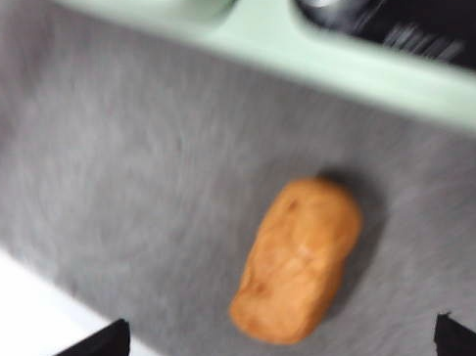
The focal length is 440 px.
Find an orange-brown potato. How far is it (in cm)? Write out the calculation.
Pixel: (309, 228)
Endpoints: (266, 341), (328, 181)
Apparent size = sqrt((328 - 266)^2 + (341 - 181)^2) = 172 px
Actual size: about 8.9 cm
Depth = focal length * actual size / apparent size = 440 * 8.9 / 172 = 22.8 cm
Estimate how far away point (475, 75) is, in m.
0.174
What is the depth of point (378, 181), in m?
0.244
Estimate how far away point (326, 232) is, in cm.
21.0
